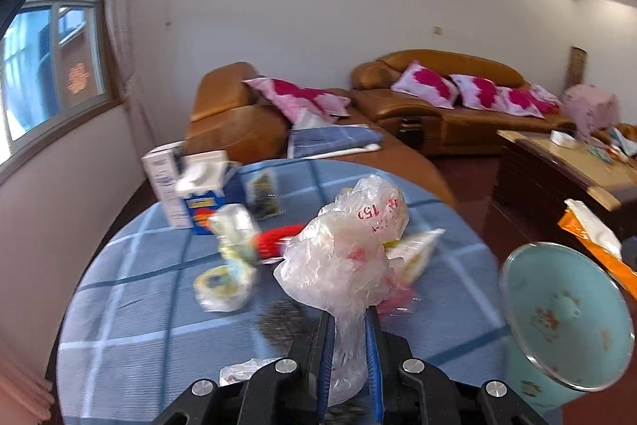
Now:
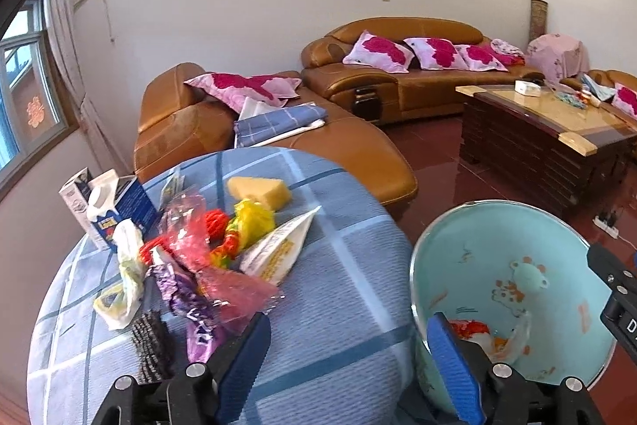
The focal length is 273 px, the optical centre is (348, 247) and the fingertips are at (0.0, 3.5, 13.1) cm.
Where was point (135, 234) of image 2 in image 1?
[249, 220]
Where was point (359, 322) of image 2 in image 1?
[479, 319]
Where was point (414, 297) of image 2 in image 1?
[507, 307]
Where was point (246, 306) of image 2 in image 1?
[392, 301]
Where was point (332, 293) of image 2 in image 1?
[455, 297]
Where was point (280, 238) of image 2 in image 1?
[412, 249]
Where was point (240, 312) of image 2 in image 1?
[387, 306]
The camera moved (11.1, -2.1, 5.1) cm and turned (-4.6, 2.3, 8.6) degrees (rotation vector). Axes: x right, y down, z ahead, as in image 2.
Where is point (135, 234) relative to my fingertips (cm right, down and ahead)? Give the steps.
Same point in image 1: (249, 220)
Lens distortion: too large to triangulate
Depth ~ 23.9 cm
Right of the camera ~ -24.1 cm
Down from the camera ~ -1.5 cm
Offset = (right, down, depth) - fingertips = (-24.1, -1.5, 23.9) - (0.0, 3.5, 13.1) = (-24.1, -5.0, 10.8) cm
Is that point where the fingertips would close? no
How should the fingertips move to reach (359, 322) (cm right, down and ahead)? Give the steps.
Same point in image 1: (479, 319)
Lens distortion: too large to triangulate
Depth ~ 18.0 cm
Right of the camera ~ 0.7 cm
Down from the camera ~ 5.1 cm
Offset = (right, down, depth) - fingertips = (0.7, 5.1, 18.0) - (0.0, 3.5, 13.1) = (0.7, 1.6, 4.9) cm
Is that point where the fingertips would close? no
